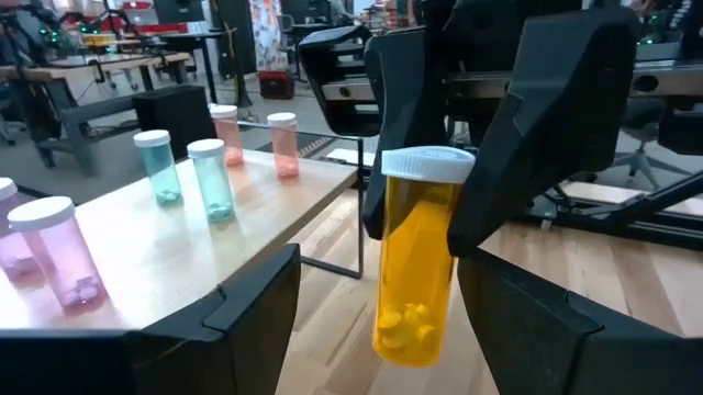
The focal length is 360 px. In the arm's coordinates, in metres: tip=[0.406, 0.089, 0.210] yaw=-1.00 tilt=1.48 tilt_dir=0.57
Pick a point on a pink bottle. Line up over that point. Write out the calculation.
Pink bottle: pixel (42, 218)
Where the gripper would land: (386, 262)
Offset right in the picture ≈ -0.166 m
Offset up in the picture ≈ 0.062 m
Picture right, in the arm's axes = (cos(yaw), sin(yaw)) = (cos(-1.00), sin(-1.00)) = (0.540, -0.841)
Picture up, in the arm's axes = (-sin(yaw), cos(yaw)) = (0.841, 0.540)
Move = offset right × picture right + offset up × picture up = -0.166 × (0.540, -0.841) + 0.062 × (0.841, 0.540) = (-0.037, 0.173) m
New position = tip + move = (0.406, 0.089) + (-0.037, 0.173) = (0.369, 0.262) m
Length of the move = √((-0.037)² + 0.173²) = 0.177 m
Lined up before the move (within 0.02 m)? 0.177 ≥ 0.02, so no
